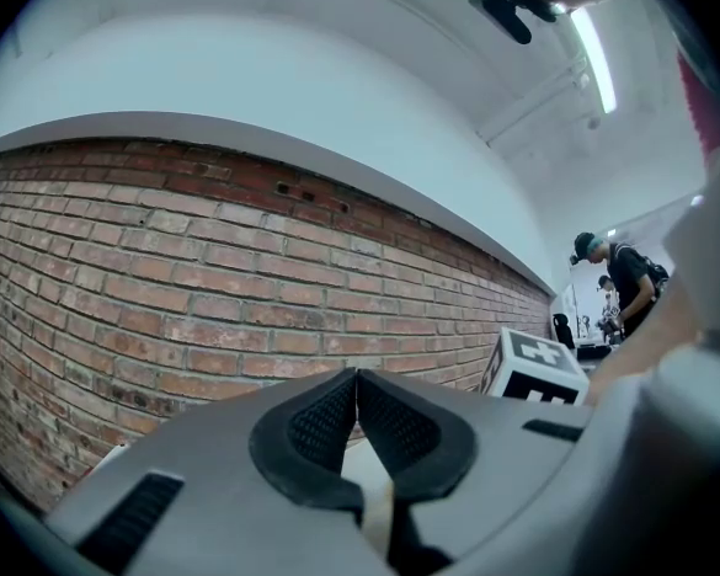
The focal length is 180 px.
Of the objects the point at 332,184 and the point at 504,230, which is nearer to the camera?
the point at 332,184

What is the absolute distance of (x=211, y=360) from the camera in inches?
12.80

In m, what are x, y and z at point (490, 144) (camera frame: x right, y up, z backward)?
(1.487, 1.592, -1.510)

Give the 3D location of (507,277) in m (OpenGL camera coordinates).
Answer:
(1.075, 0.065, -1.155)

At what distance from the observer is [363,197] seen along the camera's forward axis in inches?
24.20

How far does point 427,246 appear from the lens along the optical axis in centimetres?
73.4

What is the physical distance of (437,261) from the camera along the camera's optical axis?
746mm

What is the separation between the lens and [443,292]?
0.729 m

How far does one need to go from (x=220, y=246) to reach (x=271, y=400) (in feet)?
1.484

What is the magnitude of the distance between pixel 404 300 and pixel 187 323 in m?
0.601

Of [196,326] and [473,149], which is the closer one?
[196,326]

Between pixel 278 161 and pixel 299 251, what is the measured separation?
302 mm

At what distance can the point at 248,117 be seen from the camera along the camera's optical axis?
1.017 ft

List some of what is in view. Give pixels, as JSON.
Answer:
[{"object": "brick wall", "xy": [144, 271]}]

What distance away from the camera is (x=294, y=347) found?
421 millimetres

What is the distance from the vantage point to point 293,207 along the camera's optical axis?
483 millimetres

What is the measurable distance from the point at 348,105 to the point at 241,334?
80.8cm

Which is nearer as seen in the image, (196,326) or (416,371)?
(196,326)
